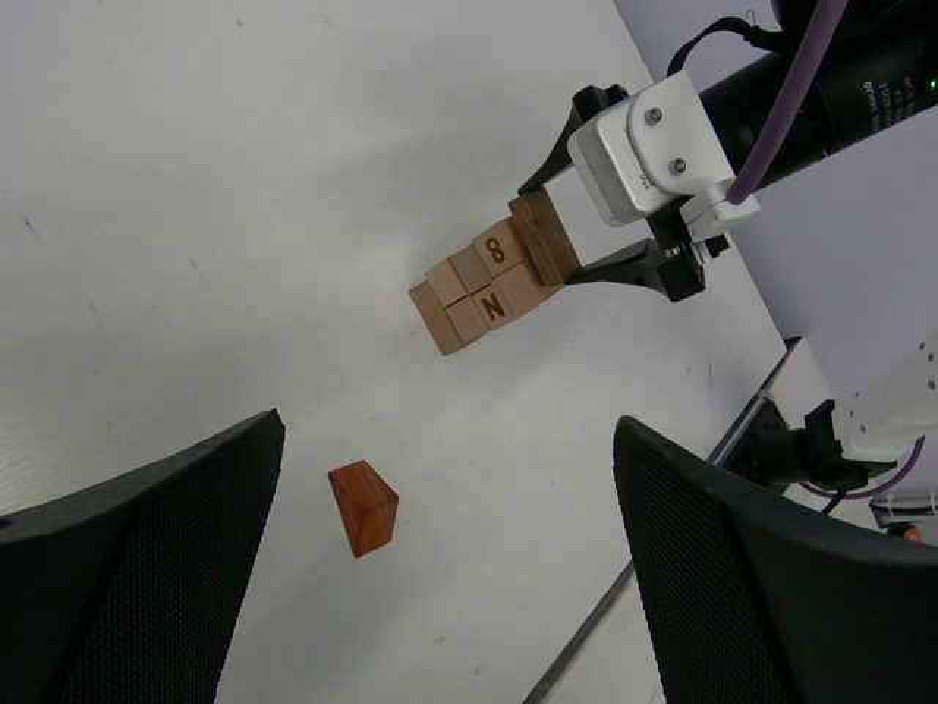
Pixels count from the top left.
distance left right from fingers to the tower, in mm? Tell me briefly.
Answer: Approximately 20 millimeters to the right.
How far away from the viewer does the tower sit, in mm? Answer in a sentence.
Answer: Its depth is about 400 millimeters.
